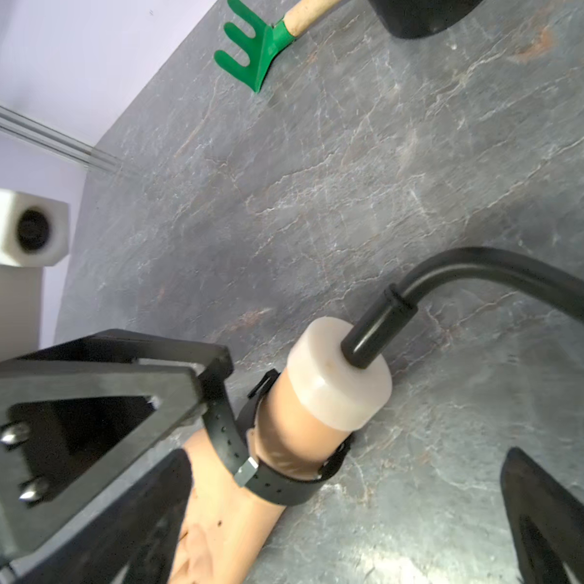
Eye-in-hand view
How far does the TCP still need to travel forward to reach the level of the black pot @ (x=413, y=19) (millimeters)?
183 millimeters
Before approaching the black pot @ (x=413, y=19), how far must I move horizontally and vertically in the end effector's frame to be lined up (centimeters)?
right: 4.2 centimeters; up: 13.4 centimeters
